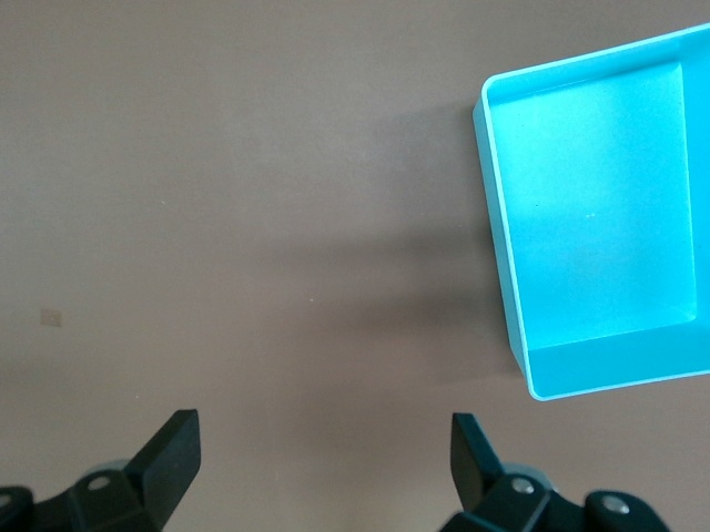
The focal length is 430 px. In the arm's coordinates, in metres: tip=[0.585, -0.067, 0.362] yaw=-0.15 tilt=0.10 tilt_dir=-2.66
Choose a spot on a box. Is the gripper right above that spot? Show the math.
Box: at (506, 255)
Going straight down, the gripper lands at: (369, 265)
Offset right in the image ≈ 0.137 m
Offset up in the image ≈ 0.026 m
Image right, in the arm's axes = (cos(yaw), sin(yaw)) = (cos(-0.15), sin(-0.15)) = (0.989, -0.149)
Image up, in the arm's axes = (-sin(yaw), cos(yaw)) = (0.149, 0.989)
Move = offset right × image right + offset up × image up = 0.137 × (0.989, -0.149) + 0.026 × (0.149, 0.989) = (0.139, 0.005) m
New position = tip + move = (0.585, -0.067) + (0.139, 0.005) = (0.724, -0.062) m
Length of the move = √(0.139² + 0.005²) = 0.139 m
Lined up (within 0.02 m)? 0.139 ≥ 0.02, so no
